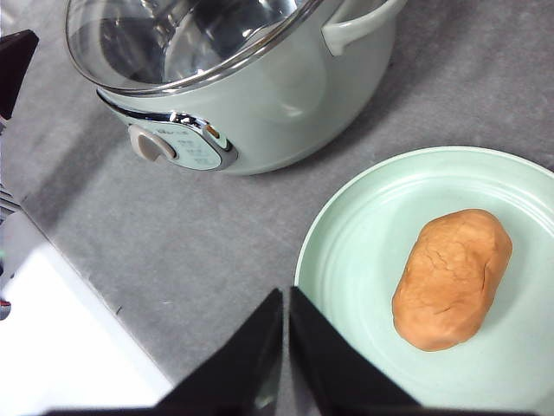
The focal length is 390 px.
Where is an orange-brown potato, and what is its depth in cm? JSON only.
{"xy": [456, 264], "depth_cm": 21.9}
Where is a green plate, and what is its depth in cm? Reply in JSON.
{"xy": [362, 236], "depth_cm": 29.9}
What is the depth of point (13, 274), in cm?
43.0
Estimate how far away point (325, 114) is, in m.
0.29
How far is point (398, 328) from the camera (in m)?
0.23
